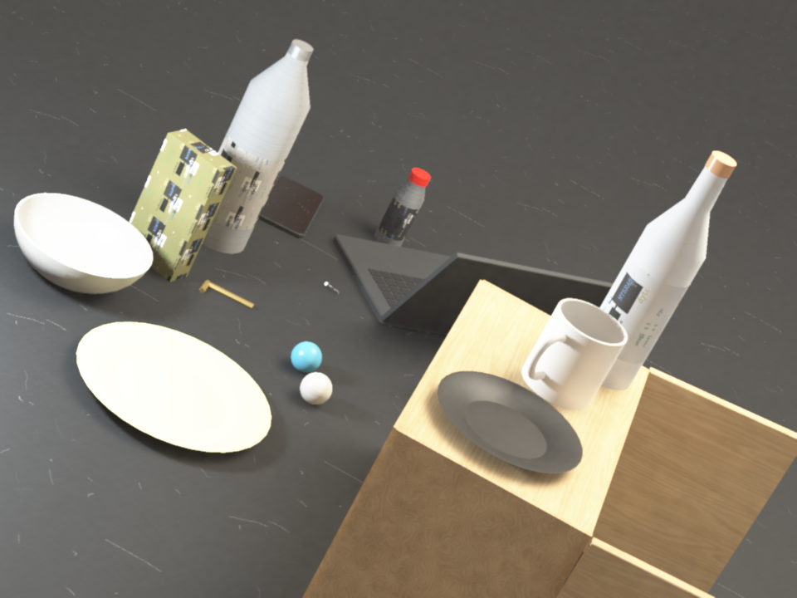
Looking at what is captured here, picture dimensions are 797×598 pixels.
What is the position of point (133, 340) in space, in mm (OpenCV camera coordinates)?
(-327, 51, 2603)

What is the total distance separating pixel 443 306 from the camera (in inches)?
114.87

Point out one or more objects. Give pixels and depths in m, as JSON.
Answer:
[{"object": "phone", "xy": [290, 207], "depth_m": 3.109}, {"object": "mug", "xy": [574, 354], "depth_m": 2.335}]

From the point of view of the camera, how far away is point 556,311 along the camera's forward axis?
7.728 ft

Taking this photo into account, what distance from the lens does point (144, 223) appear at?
9.142ft

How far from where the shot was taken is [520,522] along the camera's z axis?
2.17 m

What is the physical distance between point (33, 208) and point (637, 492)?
0.84 metres

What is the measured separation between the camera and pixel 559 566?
85.78 inches

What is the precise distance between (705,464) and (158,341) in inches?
27.21

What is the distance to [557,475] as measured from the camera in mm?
2233

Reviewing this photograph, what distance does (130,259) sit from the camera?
2726mm

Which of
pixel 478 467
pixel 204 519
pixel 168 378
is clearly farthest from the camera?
pixel 168 378

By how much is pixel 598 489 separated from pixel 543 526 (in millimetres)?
107

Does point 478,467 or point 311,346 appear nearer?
point 478,467

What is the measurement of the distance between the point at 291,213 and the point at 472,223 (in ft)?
1.27

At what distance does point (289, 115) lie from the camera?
9.257 ft

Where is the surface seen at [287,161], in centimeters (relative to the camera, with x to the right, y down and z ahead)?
(-17.1, -21.2, 325.6)

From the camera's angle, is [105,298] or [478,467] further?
[105,298]
